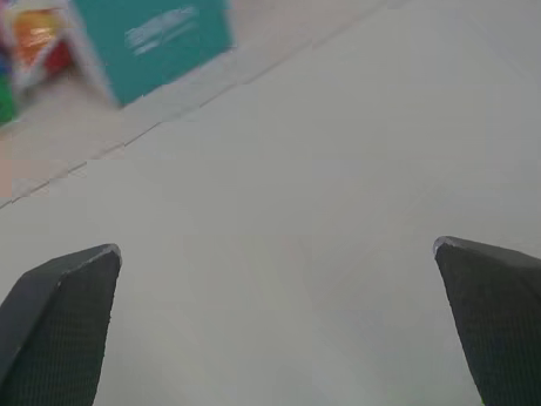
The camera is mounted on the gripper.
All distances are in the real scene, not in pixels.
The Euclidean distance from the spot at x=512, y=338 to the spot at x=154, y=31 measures 0.29 m.
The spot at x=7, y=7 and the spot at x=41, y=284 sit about 0.35 m from each other.
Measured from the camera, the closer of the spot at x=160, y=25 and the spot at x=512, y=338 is the spot at x=512, y=338.
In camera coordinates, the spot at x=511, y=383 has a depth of 0.08 m.
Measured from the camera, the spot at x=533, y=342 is 0.07 m away.
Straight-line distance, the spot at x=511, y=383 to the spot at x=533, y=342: 0.01 m.
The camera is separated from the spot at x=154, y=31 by 0.31 m.
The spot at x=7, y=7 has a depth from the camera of 0.33 m.
